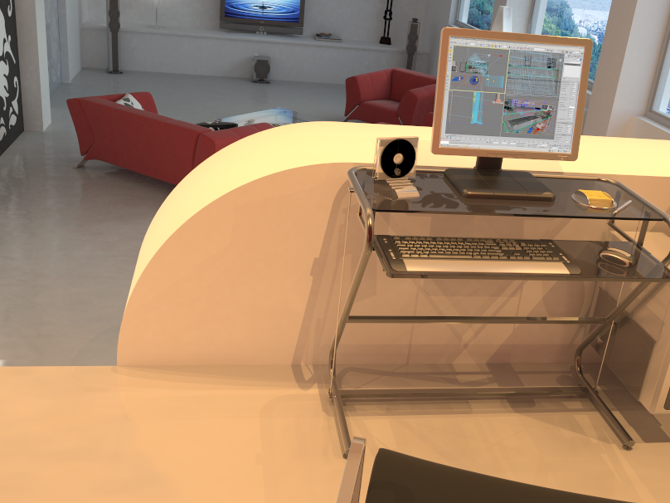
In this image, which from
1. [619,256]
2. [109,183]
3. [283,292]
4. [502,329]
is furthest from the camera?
[109,183]

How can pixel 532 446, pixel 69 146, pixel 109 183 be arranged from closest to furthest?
pixel 532 446
pixel 109 183
pixel 69 146

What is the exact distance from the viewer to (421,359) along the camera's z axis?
2.63 m

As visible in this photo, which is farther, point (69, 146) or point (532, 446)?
point (69, 146)

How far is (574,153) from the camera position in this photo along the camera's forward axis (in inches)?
85.9

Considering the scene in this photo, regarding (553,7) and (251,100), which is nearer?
(553,7)

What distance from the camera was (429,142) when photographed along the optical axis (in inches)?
102

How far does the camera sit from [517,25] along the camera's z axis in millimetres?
8403

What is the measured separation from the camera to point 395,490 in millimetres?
1343

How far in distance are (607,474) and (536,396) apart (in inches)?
15.5

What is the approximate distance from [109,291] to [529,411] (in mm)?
3364

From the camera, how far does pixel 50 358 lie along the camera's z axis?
423 cm

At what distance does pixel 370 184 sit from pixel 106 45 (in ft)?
34.1

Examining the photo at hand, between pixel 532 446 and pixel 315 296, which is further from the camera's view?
pixel 315 296

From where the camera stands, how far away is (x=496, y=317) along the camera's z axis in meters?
2.34

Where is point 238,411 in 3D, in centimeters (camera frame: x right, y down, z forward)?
(-30, 49, 230)

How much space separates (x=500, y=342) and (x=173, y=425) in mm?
1173

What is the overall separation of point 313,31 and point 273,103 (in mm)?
2522

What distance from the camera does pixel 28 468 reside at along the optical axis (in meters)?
2.01

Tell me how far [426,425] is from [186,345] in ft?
2.73

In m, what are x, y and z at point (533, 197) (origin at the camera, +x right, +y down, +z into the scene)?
(0.58, -0.16, 2.12)

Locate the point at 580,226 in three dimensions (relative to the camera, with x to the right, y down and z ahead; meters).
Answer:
(0.84, -0.09, 2.49)

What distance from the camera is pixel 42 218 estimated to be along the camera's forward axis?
19.7 feet
